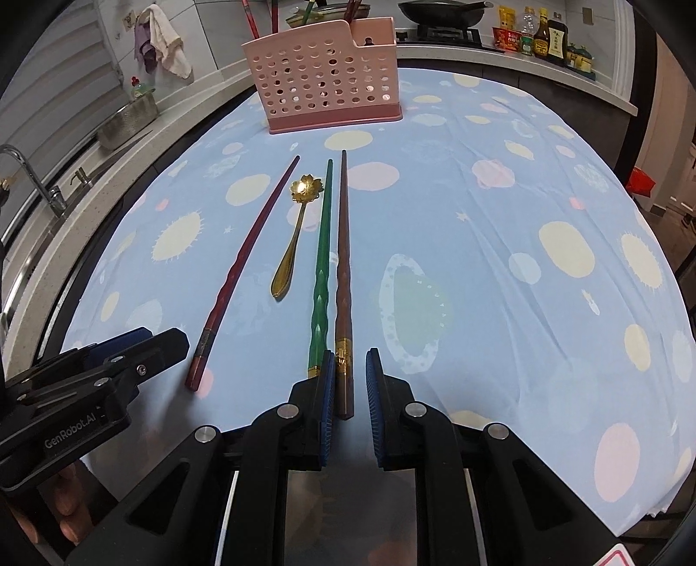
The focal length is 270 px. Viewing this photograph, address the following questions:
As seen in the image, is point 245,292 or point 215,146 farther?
point 215,146

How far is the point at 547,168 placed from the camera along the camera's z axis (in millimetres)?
203

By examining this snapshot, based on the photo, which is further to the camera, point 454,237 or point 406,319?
point 454,237

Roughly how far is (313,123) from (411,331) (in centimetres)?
30.5

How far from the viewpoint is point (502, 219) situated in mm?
171

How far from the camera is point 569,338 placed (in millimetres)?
116

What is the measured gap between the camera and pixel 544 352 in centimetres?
11.5

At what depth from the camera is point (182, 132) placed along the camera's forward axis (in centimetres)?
40.3

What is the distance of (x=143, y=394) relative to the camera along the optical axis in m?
0.14

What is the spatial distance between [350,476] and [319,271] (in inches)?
4.65

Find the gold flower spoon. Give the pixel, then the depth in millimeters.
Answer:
[296,231], 193 millimeters

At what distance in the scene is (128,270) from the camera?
0.21m

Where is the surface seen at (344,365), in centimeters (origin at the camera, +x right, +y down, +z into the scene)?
(-0.3, 3.6, 13.1)

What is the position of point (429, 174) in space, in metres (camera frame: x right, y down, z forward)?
(0.068, -0.101, 0.209)

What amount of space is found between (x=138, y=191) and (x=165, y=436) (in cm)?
43.1

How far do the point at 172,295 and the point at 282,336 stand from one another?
11.0cm

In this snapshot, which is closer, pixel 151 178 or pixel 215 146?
pixel 215 146

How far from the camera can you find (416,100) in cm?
33.2

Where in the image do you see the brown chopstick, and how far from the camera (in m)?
(342, 279), 0.161 m

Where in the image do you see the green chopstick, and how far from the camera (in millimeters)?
[321, 261], 172 millimeters
